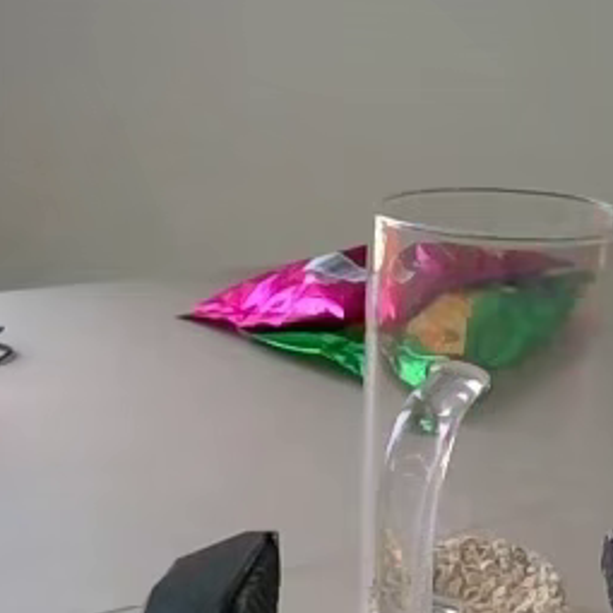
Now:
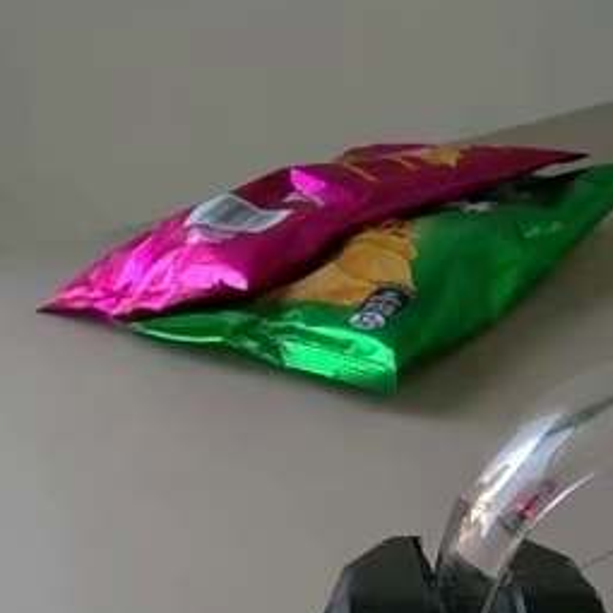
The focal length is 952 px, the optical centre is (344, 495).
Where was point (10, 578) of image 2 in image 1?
[167, 467]
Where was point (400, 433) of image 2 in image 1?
hidden
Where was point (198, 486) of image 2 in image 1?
[292, 436]
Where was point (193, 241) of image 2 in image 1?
[308, 281]
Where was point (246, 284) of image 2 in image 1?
[343, 315]
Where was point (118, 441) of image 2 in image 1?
[240, 404]
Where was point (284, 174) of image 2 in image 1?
hidden
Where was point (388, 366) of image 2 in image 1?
hidden
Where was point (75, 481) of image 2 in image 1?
[210, 423]
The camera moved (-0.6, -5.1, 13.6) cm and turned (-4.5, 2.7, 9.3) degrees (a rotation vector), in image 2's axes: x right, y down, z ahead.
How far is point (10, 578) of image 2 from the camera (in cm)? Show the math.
Match in image 1: (167, 467)
Lens distortion: small
Corrected for the turn = (167, 467) rotated by (4.5, -2.7, -9.3) degrees = (111, 425)
Shift in y = 425 − 578 = -153 px
Pixels from centre = 425 − 495 = -70 px
Depth = (focal length × move down − pixels from centre × move ahead) ÷ shift = (952 × (-5.1) − (-70) × 13.6) ÷ (-153) = (-4855.2 − (-952)) ÷ (-153) = -3903.2 ÷ (-153) = 25.5 cm
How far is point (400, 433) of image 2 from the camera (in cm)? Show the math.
Match in image 1: hidden, so can't triangulate
Estimated depth ≈ 29.9 cm
